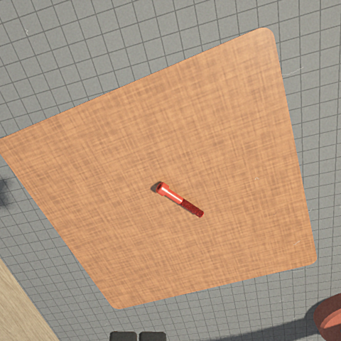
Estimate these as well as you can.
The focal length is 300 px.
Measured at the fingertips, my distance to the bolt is 210 millimeters.
